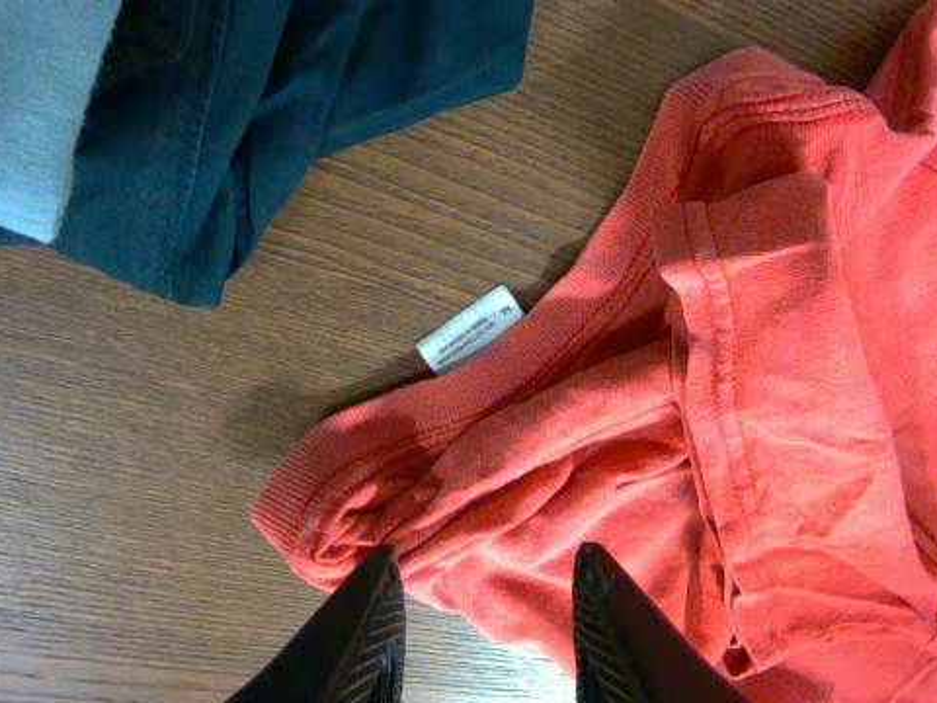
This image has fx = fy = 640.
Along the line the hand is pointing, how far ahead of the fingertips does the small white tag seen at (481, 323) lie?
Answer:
approx. 11.0 centimeters
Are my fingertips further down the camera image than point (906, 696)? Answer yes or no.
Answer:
no
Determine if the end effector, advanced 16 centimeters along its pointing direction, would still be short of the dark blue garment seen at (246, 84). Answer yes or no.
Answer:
no
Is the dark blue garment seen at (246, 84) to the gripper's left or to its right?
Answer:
left
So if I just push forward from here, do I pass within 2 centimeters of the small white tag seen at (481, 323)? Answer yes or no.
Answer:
yes
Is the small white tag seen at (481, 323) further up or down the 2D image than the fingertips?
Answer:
up
